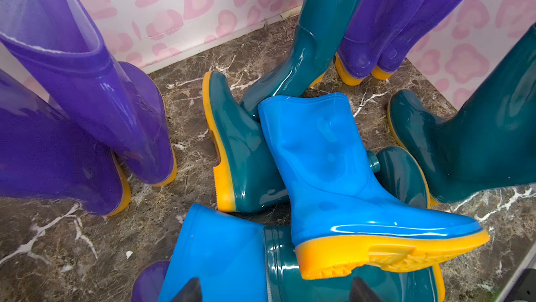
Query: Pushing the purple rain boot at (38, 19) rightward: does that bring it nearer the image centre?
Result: yes
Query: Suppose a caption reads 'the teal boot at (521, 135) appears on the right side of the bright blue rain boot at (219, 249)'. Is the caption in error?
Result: no
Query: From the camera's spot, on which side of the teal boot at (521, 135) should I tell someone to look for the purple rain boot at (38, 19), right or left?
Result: left
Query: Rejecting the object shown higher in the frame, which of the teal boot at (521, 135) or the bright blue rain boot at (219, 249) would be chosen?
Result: the bright blue rain boot
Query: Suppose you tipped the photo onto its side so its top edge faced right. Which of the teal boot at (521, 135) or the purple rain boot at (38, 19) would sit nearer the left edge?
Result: the teal boot
